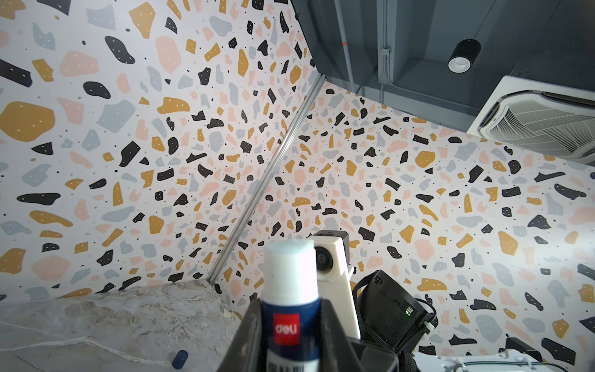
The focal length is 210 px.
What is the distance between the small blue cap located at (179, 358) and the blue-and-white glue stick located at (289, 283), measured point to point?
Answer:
0.562 metres
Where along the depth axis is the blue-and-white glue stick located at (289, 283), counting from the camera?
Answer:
0.084 metres
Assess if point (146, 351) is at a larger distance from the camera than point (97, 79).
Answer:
Yes
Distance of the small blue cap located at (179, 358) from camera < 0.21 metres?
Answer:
No
